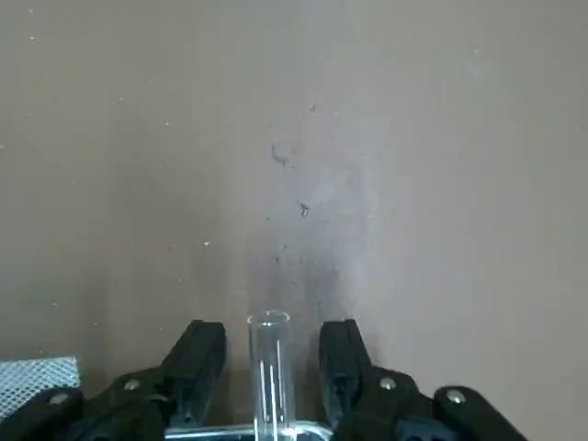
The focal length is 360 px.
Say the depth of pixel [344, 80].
8.5 inches
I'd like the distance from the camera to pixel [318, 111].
8.3 inches
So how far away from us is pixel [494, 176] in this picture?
8.0 inches
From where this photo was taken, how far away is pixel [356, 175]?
8.1 inches
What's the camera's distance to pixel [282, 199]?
8.0 inches
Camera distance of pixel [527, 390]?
7.3 inches
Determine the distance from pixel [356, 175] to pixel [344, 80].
2.4 inches
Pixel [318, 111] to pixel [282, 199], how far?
2.3 inches
